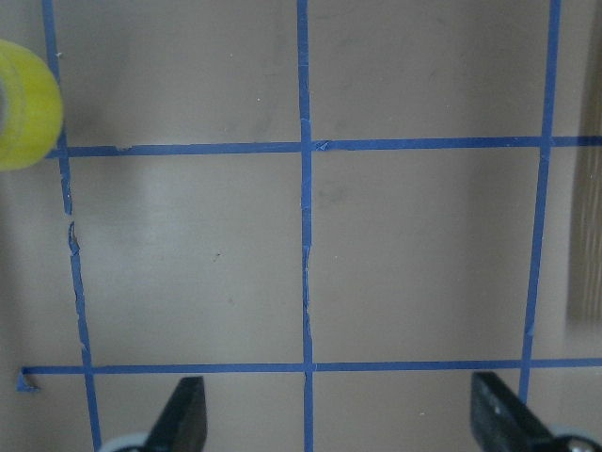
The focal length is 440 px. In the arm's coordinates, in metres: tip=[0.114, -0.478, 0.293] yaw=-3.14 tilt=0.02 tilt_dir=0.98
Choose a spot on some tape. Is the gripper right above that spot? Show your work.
Tape: at (30, 94)
Where the gripper would land: (319, 243)
Error right in the image ~ -0.232 m
Error up in the image ~ 0.142 m
Image right, in the arm's axes = (cos(yaw), sin(yaw)) = (cos(-3.14), sin(-3.14)) = (-1.000, -0.002)
Image up, in the arm's axes = (-sin(yaw), cos(yaw)) = (0.002, -1.000)
Move = error right * image right + error up * image up = -0.232 * (-1.000, -0.002) + 0.142 * (0.002, -1.000) = (0.232, -0.142) m
New position = tip + move = (0.114, -0.478) + (0.232, -0.142) = (0.346, -0.620) m
Length of the move = sqrt(0.232**2 + (-0.142)**2) = 0.272 m
Lined up (within 0.02 m)? 0.272 >= 0.02, so no
